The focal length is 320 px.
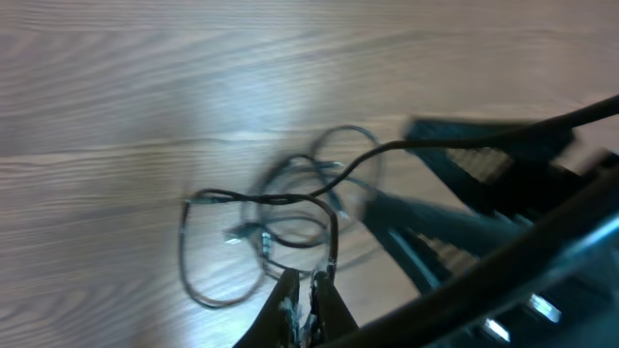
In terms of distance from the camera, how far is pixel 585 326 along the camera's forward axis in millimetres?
90

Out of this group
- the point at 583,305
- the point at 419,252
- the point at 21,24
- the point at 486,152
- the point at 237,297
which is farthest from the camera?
the point at 237,297

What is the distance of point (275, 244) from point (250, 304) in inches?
3.51

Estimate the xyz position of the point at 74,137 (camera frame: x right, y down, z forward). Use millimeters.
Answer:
(-258, -40, 340)

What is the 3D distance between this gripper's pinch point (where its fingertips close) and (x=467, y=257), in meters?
0.059

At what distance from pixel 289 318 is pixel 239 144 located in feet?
1.146

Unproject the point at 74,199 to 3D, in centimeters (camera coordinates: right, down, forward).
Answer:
(-26.3, 2.8, 34.8)

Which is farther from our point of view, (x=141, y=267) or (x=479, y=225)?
(x=141, y=267)

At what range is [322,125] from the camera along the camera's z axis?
1.406 ft

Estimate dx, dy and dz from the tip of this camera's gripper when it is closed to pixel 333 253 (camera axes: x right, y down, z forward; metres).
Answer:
(0.034, 0.082, 0.364)

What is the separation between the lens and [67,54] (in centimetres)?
32.9

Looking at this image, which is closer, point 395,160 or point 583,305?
point 583,305

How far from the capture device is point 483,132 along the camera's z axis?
0.161 metres

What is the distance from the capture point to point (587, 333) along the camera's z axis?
9.0 cm

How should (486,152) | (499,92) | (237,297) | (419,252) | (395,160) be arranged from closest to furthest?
1. (419,252)
2. (486,152)
3. (237,297)
4. (395,160)
5. (499,92)

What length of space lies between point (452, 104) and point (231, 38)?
34.2 cm

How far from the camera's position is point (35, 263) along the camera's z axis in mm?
343

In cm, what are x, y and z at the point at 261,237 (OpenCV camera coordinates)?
(-6.6, 8.4, 42.1)

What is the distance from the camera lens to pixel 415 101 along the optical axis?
0.470 metres

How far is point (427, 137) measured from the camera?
0.563 ft

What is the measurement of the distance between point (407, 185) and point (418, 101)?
0.416 ft

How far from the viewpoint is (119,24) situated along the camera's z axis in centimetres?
34.0

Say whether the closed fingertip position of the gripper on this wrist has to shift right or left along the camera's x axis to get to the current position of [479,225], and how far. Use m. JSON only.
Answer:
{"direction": "right", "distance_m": 0.057}

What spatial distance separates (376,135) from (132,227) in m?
0.341

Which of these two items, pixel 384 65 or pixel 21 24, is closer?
pixel 21 24

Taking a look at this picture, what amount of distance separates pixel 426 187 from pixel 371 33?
0.802 ft

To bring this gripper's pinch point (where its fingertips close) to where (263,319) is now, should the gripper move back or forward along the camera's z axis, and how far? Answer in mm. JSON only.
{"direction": "back", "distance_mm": 32}
